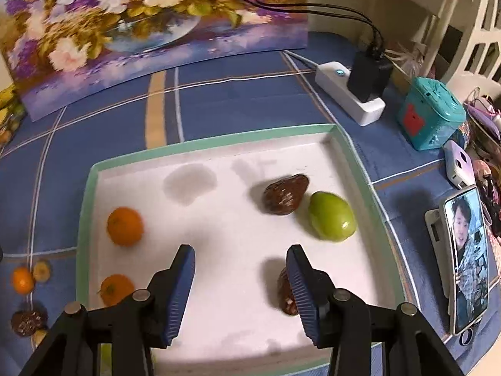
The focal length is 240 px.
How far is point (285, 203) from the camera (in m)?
0.207
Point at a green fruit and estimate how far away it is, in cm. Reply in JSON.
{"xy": [332, 220], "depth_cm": 19.4}
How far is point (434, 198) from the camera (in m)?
0.228
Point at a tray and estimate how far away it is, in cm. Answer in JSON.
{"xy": [196, 193], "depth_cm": 24.4}
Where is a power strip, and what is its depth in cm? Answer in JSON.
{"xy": [332, 75], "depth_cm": 30.0}
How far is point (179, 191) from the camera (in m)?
0.246
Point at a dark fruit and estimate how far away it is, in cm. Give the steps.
Position in the image: (283, 195)
Edge pixels: (281, 179), (293, 210)
Span in pixels = √((293 − 281)² + (210 − 179)²) = 33 px
Actual span ≈ 3.1 cm
Depth = focal length × actual span ÷ span in pixels = 240 × 3.1 ÷ 33 = 22.5 cm
